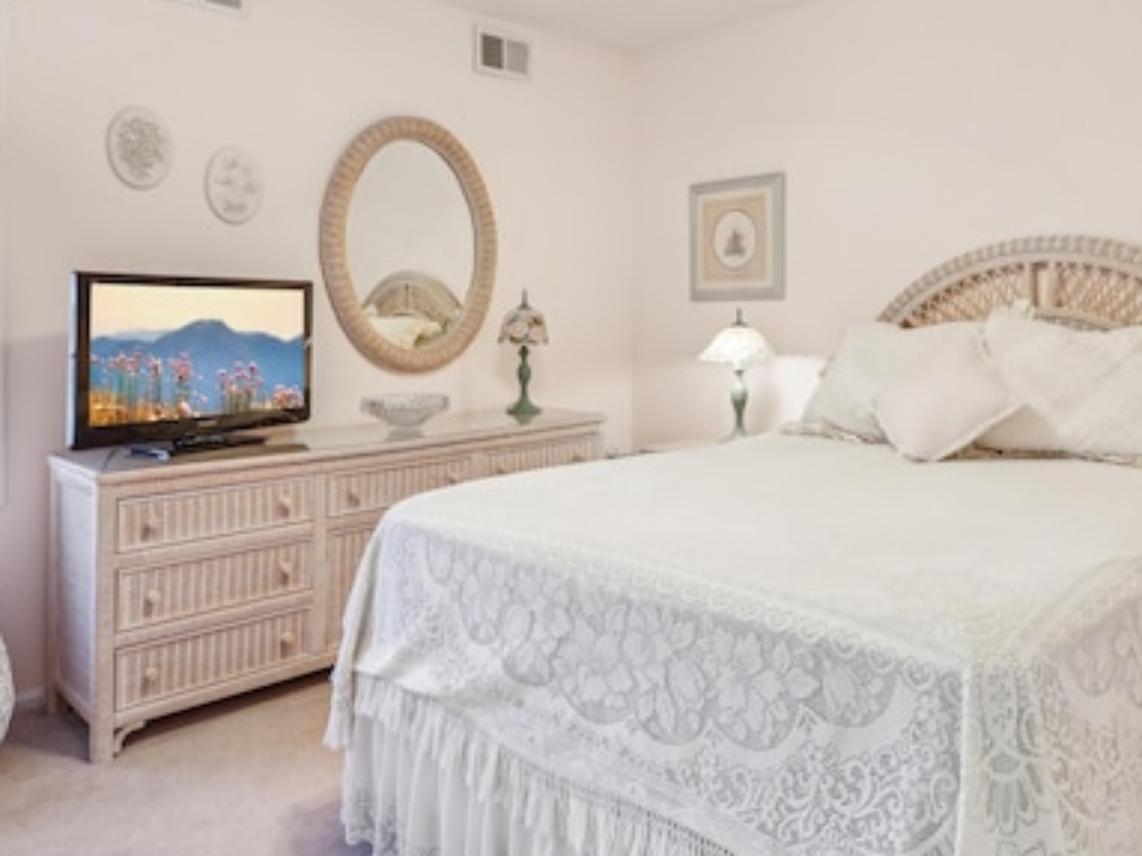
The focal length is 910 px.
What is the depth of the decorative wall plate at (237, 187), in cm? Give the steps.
Opposite edges: (233, 148), (233, 226)
True size ≈ 28.6 cm
Apparent size = 226 - 148 = 78 px
Distance from the camera = focal length × true size / apparent size = 910 × 28.6 / 78 = 333.7 cm
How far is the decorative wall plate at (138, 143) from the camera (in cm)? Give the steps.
Opposite edges: (139, 105), (139, 191)
True size ≈ 29.4 cm
Apparent size = 191 - 105 = 86 px
Distance from the camera = focal length × true size / apparent size = 910 × 29.4 / 86 = 311.1 cm
